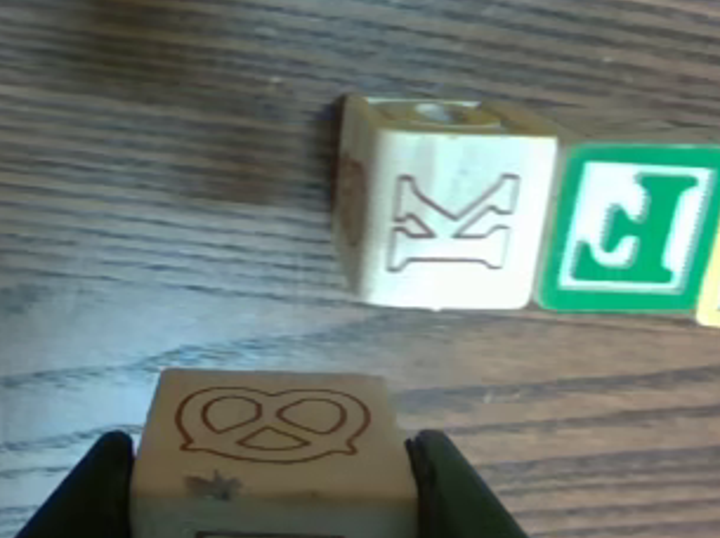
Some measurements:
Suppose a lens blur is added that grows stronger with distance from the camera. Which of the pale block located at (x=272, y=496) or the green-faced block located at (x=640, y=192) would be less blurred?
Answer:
the pale block
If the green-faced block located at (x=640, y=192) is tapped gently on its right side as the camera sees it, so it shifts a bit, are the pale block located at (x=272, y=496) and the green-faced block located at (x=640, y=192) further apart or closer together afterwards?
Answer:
closer together
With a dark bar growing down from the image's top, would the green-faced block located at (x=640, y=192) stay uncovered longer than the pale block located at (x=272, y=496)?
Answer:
no
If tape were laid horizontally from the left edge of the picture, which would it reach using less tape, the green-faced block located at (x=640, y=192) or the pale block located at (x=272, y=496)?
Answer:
the pale block
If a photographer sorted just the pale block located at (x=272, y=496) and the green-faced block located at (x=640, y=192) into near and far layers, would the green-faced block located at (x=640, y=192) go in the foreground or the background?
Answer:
the background
